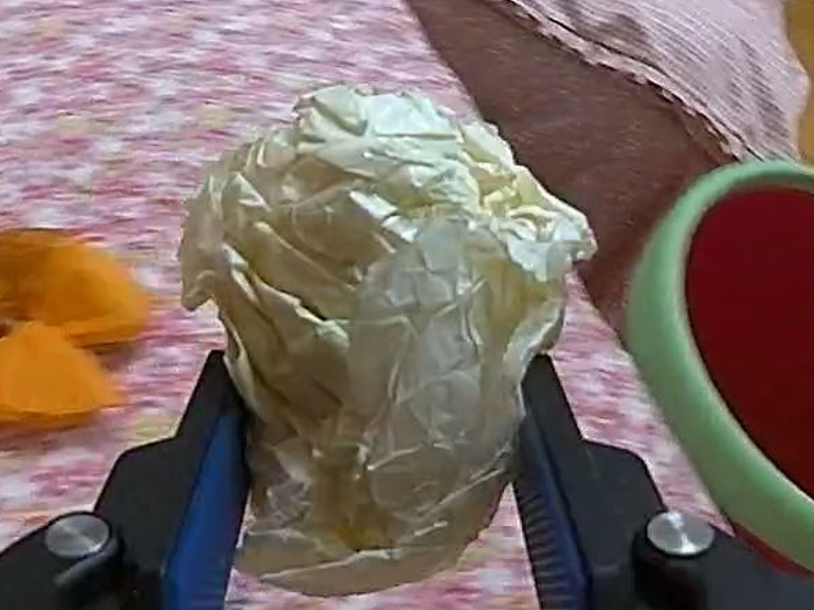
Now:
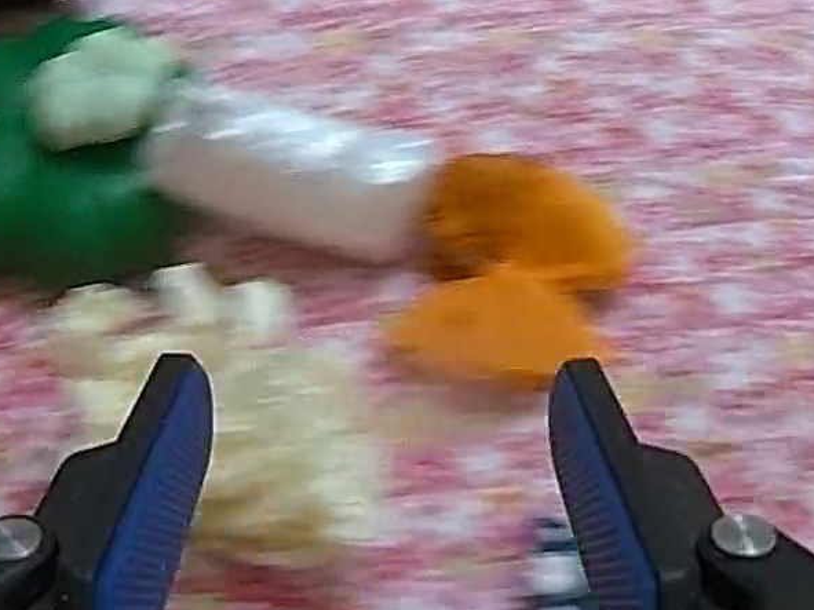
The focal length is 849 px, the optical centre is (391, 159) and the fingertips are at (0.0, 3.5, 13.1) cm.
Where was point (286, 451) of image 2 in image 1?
out of view
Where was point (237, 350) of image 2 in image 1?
out of view
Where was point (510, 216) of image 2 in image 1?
[33, 282]
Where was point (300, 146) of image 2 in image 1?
out of view
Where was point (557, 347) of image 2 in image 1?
[74, 392]
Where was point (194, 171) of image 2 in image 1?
out of view
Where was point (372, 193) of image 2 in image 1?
out of view
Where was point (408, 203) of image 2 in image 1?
out of view
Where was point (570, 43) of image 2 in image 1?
[133, 125]
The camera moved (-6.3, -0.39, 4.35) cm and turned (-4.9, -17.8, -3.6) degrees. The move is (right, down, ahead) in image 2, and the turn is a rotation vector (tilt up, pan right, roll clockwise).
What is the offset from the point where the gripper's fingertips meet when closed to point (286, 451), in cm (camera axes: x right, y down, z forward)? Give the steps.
In image 1: out of view, so can't triangulate
Depth ≈ 16.1 cm
Right of the camera ≈ -2.1 cm
Down from the camera ≈ 5.8 cm
Offset = (right, down, depth) − fingertips = (-2.1, 5.8, 16.1) − (0.0, 3.5, 13.1) = (-2.1, 2.3, 3.0) cm
Between the fingers? no
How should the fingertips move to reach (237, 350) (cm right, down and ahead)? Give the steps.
In image 1: out of view, so can't triangulate
Depth ≈ 17.9 cm
Right of the camera ≈ -3.3 cm
Down from the camera ≈ 4.2 cm
Offset = (right, down, depth) − fingertips = (-3.3, 4.2, 17.9) − (0.0, 3.5, 13.1) = (-3.3, 0.7, 4.8) cm
Between the fingers? no
